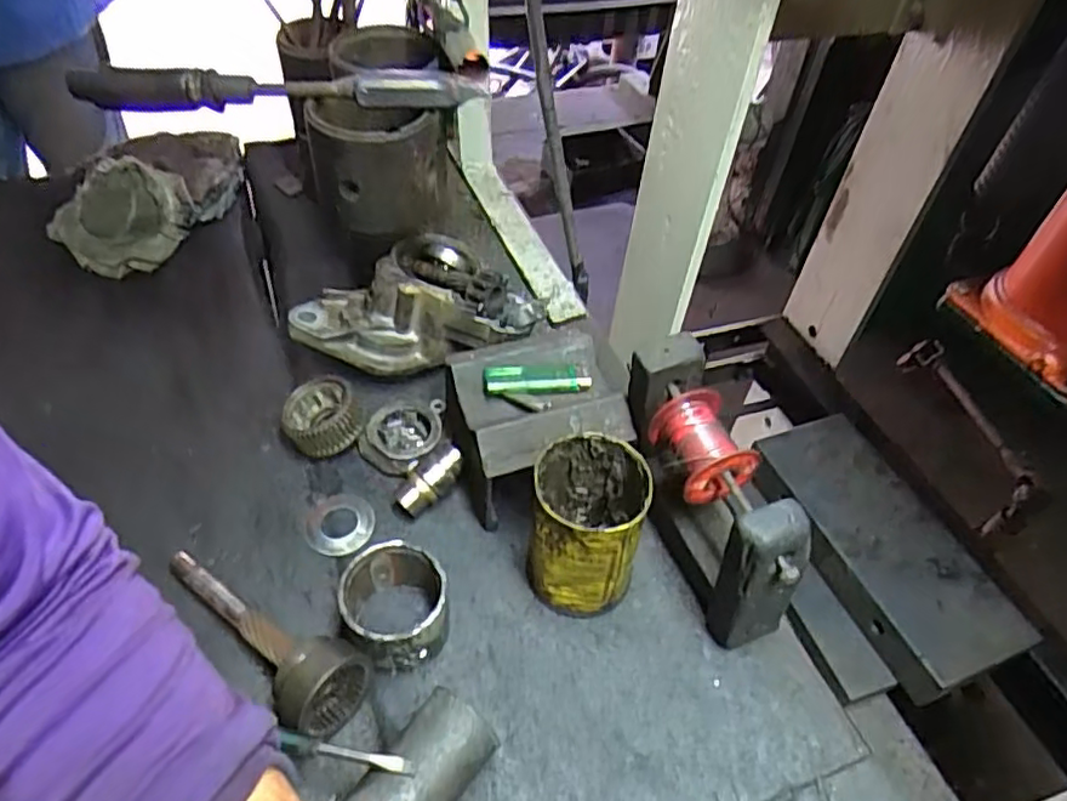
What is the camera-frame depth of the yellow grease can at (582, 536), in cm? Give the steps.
Edge pixels: (597, 432), (583, 616)
Physical span across the line of sight ≈ 12.5 cm
Span in pixels = √((597 − 583)² + (616 − 432)²) = 185 px
Focal length ≈ 720 px
Distance from the camera = focal length × physical span / span in pixels = 720 × 12.5 / 185 = 48.6 cm
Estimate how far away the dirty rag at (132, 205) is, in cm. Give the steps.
Edge pixels: (76, 263), (233, 136)
Physical span across the line of sight ≈ 22.4 cm
Span in pixels = √((233 − 76)² + (263 − 136)²) = 202 px
Distance from the camera = focal length × physical span / span in pixels = 720 × 22.4 / 202 = 79.8 cm
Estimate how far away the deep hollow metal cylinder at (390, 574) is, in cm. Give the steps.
Edge pixels: (392, 539), (392, 671)
Physical span across the line of sight ≈ 8.6 cm
Span in pixels = 671 − 539 = 132 px
Distance from the camera = focal length × physical span / span in pixels = 720 × 8.6 / 132 = 46.9 cm
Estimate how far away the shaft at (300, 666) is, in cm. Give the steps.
Edge pixels: (170, 570), (370, 684)
Physical span across the line of sight ≈ 15.0 cm
Span in pixels = √((370 − 170)² + (684 − 570)²) = 230 px
Distance from the camera = focal length × physical span / span in pixels = 720 × 15.0 / 230 = 47.0 cm
